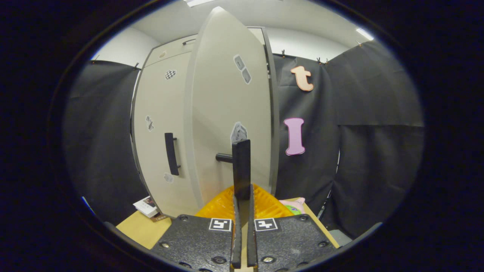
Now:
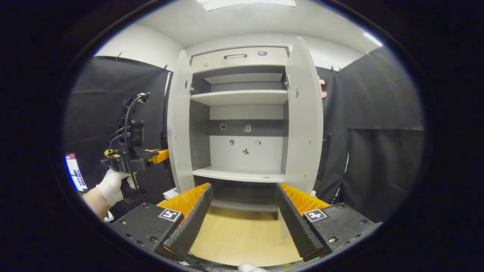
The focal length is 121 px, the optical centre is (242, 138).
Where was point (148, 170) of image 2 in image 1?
[122, 178]
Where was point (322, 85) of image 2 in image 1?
[307, 77]
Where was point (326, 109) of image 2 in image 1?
[313, 103]
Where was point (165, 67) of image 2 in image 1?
[136, 65]
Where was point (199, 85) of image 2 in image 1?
hidden
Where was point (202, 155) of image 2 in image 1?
hidden
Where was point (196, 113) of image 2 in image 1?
hidden
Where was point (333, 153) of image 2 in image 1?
[322, 152]
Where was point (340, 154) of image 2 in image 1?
[330, 153]
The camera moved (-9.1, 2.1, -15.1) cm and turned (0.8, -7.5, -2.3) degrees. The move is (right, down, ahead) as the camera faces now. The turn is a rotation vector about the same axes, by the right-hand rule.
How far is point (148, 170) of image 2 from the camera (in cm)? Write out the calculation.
Same point in image 1: (122, 178)
Lens distortion: too large to triangulate
Estimated depth ≈ 85.2 cm
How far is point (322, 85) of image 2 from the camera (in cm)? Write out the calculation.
Same point in image 1: (307, 77)
Lens distortion: too large to triangulate
Estimated depth ≈ 91.1 cm
